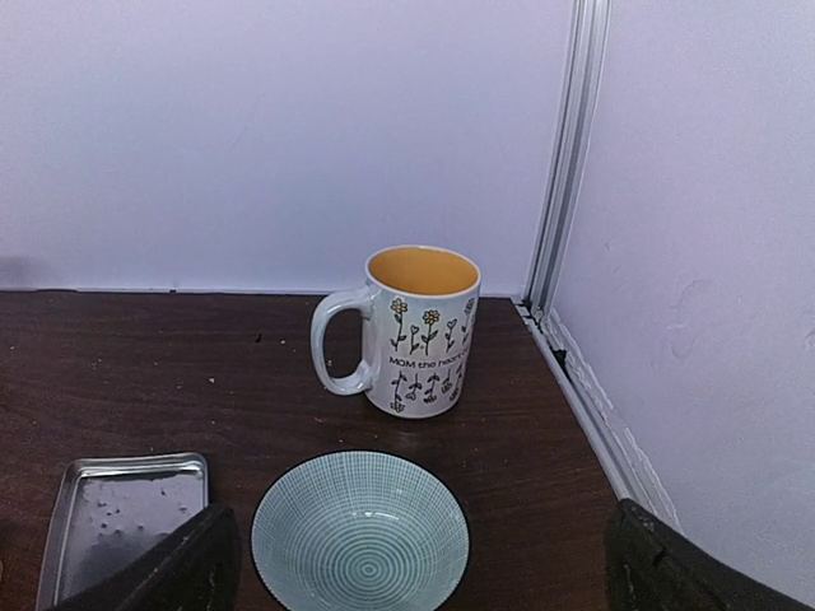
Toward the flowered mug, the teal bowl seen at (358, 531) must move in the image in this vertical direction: up.
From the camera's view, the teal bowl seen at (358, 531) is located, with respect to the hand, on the left.
